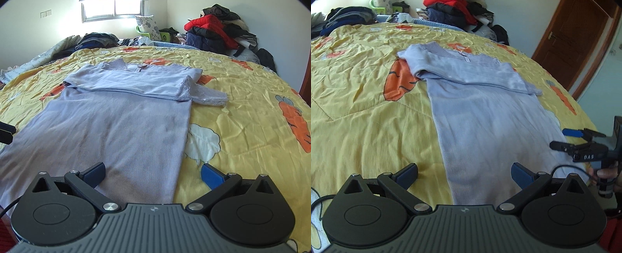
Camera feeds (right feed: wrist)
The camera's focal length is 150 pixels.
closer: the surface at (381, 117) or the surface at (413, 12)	surface at (381, 117)
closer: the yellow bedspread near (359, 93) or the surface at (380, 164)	surface at (380, 164)
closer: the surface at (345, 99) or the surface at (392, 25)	surface at (345, 99)
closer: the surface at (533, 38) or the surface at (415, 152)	surface at (415, 152)
